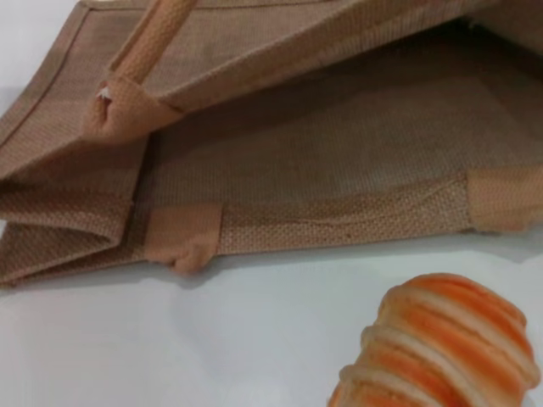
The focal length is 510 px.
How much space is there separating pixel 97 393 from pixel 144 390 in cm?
2.1

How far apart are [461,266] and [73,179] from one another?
0.679 ft

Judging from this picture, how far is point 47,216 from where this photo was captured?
25.9cm

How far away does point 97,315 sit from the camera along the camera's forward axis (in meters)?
0.257

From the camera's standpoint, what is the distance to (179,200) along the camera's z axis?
289 mm

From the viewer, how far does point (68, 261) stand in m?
0.275

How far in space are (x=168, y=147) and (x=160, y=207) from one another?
0.047 m

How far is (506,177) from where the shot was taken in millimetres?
272

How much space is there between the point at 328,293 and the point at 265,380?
0.052 meters

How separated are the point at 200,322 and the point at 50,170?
116 mm

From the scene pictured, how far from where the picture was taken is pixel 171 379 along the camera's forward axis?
23.2 cm

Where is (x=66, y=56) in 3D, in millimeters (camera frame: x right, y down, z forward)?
(-161, -113, 396)

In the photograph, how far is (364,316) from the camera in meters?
0.243

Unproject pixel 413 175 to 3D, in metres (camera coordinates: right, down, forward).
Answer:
(0.075, -0.016, 0.283)

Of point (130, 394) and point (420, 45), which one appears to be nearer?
point (130, 394)

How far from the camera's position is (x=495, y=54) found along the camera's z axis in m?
0.344

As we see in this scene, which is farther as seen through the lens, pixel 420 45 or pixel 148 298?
pixel 420 45

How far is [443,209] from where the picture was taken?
0.880ft

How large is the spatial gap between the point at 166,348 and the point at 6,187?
0.119 metres

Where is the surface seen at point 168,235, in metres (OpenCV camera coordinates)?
(-0.058, 0.016, 0.274)
